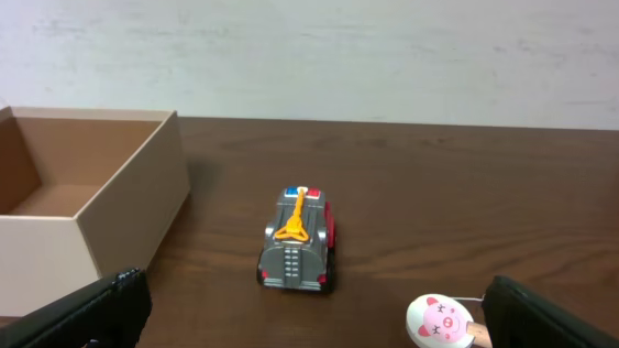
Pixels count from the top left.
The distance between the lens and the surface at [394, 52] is 22.1 inches.
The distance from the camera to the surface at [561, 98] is 23.1 inches.
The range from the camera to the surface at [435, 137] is 22.7 inches.
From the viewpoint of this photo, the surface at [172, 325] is 10.9 inches away.
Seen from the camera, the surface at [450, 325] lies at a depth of 10.3 inches.
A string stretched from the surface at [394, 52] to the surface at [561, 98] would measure 11.7 inches.
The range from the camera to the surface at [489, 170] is 19.1 inches.
